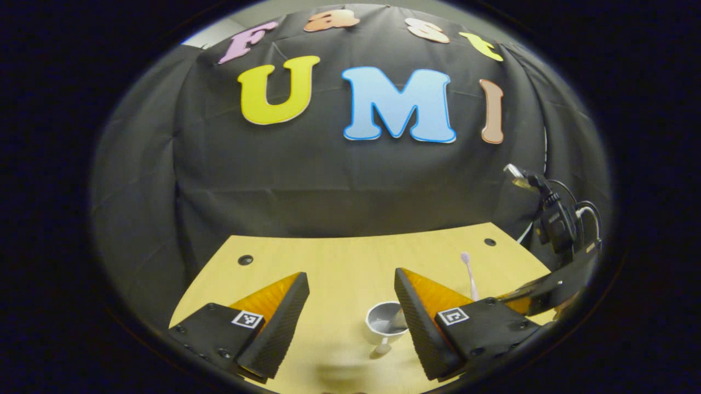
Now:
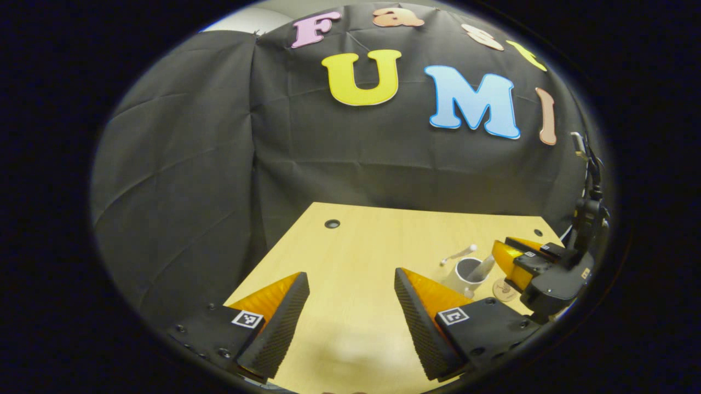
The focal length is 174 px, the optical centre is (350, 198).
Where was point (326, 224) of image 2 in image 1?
[240, 261]
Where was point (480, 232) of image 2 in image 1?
[413, 252]
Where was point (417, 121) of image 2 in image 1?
[331, 135]
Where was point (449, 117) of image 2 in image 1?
[367, 127]
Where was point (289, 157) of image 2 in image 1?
[206, 186]
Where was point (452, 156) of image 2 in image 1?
[372, 173]
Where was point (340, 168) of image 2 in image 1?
[252, 196]
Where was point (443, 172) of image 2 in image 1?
[363, 192]
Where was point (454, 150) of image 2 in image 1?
[374, 165]
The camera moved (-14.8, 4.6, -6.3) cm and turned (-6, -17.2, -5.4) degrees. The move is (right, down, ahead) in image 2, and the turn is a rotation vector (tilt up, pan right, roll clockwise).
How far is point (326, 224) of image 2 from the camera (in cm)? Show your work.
In image 1: (240, 261)
Lens distortion: too large to triangulate
Depth ≈ 62.4 cm
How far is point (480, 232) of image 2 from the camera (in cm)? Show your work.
In image 1: (413, 252)
Lens distortion: too large to triangulate
Depth ≈ 51.3 cm
